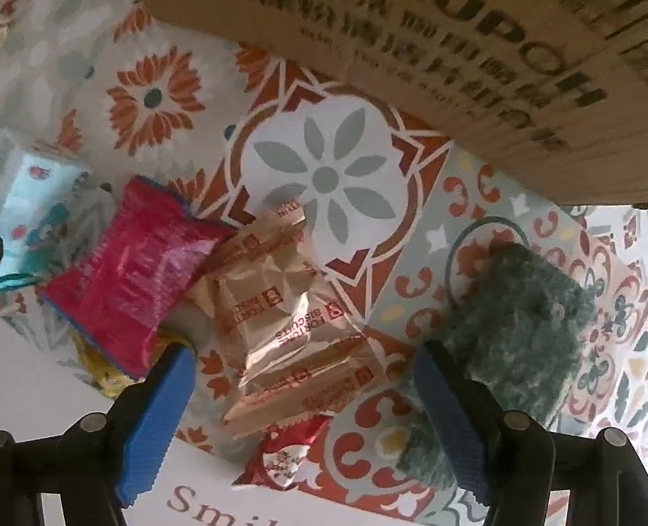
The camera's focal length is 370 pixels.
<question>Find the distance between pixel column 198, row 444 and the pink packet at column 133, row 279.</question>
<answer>About 99 mm, straight-line.</answer>
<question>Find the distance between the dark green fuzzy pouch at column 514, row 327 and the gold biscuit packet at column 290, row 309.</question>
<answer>About 99 mm, straight-line.</answer>
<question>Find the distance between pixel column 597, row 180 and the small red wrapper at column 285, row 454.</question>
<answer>About 176 mm, straight-line.</answer>
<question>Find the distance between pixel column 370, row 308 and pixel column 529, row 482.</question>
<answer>About 118 mm, straight-line.</answer>
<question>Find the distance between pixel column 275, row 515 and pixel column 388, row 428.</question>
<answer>About 85 mm, straight-line.</answer>
